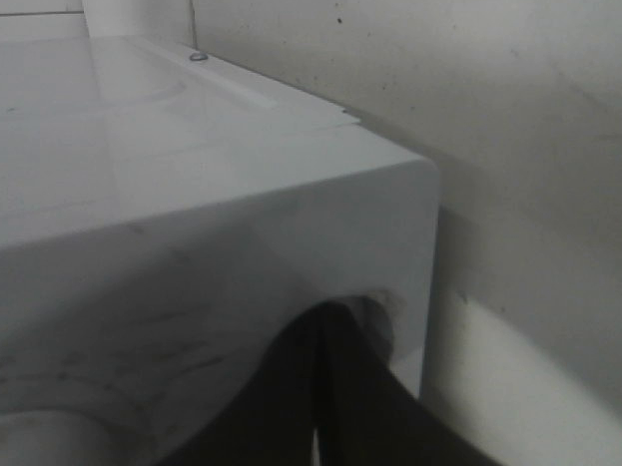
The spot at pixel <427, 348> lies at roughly 158 millimetres from the camera.
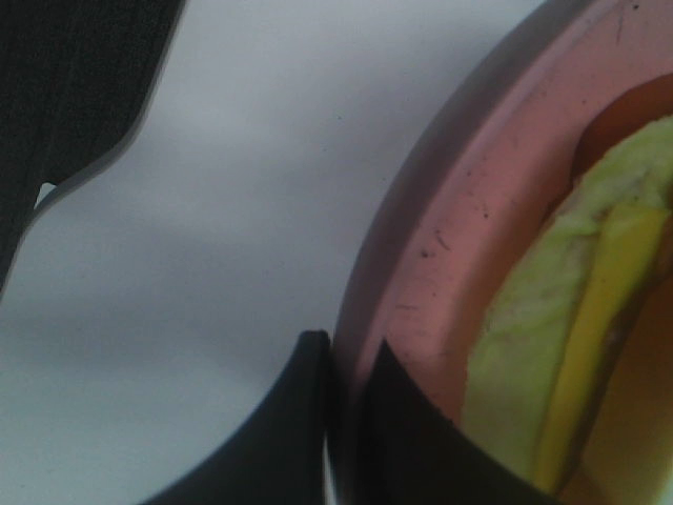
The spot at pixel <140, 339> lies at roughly 235 millimetres from the camera.
